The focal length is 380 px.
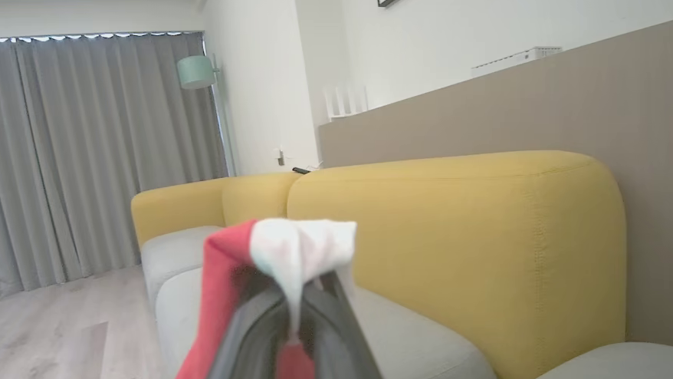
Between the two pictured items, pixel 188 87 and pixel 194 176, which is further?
pixel 194 176

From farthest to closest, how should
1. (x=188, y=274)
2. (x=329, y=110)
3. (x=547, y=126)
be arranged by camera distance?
(x=329, y=110) > (x=188, y=274) > (x=547, y=126)

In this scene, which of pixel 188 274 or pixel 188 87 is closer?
pixel 188 274

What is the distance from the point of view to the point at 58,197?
2.85 m

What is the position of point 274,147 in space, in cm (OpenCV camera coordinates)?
(-40.9, -27.2, 245.2)

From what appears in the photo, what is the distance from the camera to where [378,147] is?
155.1 centimetres

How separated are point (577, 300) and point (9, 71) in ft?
12.50

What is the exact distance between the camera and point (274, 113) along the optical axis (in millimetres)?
2356

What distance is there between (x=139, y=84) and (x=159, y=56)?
0.33 metres

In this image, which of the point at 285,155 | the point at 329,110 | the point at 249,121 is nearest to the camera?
the point at 329,110

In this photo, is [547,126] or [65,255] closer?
[547,126]

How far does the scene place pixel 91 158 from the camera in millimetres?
2993

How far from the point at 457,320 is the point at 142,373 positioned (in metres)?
1.21

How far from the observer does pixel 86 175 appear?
296.9 centimetres

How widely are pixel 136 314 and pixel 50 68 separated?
229.8 centimetres

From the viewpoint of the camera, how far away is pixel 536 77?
38.71 inches

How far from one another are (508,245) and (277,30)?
182.2 centimetres

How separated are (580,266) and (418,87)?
1120 millimetres

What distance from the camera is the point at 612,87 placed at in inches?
33.50

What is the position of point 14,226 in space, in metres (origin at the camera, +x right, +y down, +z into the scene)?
(-2.582, 0.290, 2.677)

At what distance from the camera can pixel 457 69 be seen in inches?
59.46

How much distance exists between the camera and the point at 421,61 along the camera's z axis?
165.6 centimetres

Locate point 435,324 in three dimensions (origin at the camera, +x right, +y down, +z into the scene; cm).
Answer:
(21.4, 29.4, 82.4)
